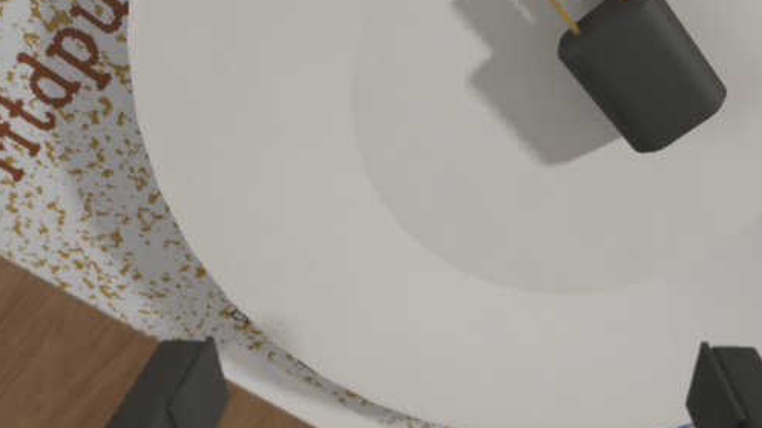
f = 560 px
The plug at [638, 62] has a depth from the camera of 0.132 metres.
The z-distance from the camera to the spot at [381, 46] is 0.147 metres.
Looking down the gripper's axis, the fingertips are behind the plate at [488, 180] by 0.075 metres.
The sideways correction needed to align the end effector with the plate at [488, 180] is 0.008 metres right.
To line the gripper up with the plug at [638, 62], it needs to move 0.041 metres right.
The forward offset of the spot at [174, 141] from the gripper's fingertips along the tool axis is 0.056 metres.
